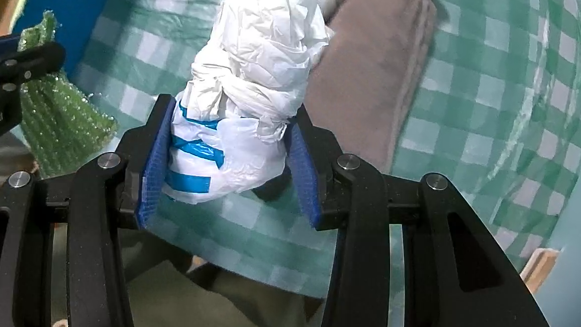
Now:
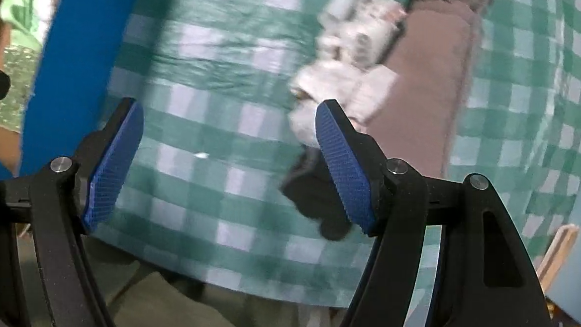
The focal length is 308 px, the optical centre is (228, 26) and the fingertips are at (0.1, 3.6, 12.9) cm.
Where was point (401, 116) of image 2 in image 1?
[338, 76]
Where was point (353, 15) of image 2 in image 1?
out of view
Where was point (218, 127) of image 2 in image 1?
[175, 73]
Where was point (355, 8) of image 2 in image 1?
out of view
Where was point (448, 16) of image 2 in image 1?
out of view
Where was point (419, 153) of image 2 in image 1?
[361, 122]
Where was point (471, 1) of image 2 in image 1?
out of view
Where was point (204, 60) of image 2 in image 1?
[172, 14]
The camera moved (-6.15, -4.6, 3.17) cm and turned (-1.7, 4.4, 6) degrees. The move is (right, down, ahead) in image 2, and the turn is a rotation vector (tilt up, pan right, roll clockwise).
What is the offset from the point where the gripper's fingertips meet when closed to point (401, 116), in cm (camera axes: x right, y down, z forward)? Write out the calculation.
Same point in image 1: (338, 76)
Lens distortion: too large to triangulate
Depth ≈ 20.1 cm
Right of the camera ≈ 13.1 cm
Down from the camera ≈ 6.9 cm
Offset = (right, down, depth) − fingertips = (13.1, 6.9, 20.1) − (0.1, 3.6, 12.9) = (13.0, 3.3, 7.2) cm
Between the fingers? no
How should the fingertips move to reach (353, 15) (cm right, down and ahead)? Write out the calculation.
Same point in image 1: out of view, so can't triangulate
Depth ≈ 25.2 cm
Right of the camera ≈ 10.8 cm
Down from the camera ≈ -1.0 cm
Offset = (right, down, depth) − fingertips = (10.8, -1.0, 25.2) − (0.1, 3.6, 12.9) = (10.7, -4.6, 12.3) cm
Between the fingers? no
